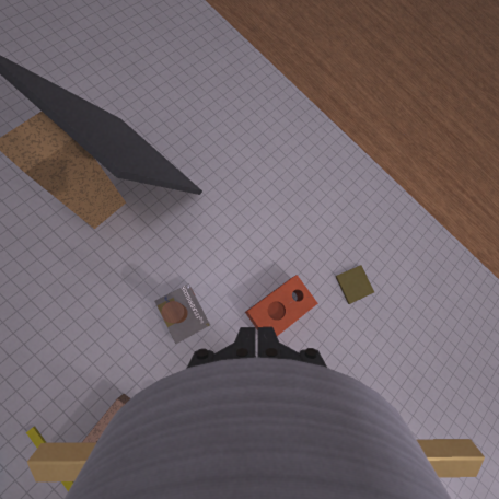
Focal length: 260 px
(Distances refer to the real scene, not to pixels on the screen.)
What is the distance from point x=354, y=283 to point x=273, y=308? 5.7 inches
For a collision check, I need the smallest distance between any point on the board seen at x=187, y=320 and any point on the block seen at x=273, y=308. 2.0 inches
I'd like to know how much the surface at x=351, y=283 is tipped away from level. 0°
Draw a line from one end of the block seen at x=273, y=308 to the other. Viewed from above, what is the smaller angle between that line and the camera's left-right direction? 36°
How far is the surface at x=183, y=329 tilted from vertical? 90°
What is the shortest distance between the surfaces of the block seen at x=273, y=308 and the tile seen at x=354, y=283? 2.3 inches
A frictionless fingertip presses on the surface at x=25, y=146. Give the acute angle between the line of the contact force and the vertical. 0°
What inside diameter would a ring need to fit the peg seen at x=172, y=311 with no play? 1.0 inches
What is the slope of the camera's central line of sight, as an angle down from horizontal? 72°
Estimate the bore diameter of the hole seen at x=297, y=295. 0.7 inches
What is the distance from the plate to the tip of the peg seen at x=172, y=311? 2.0 inches
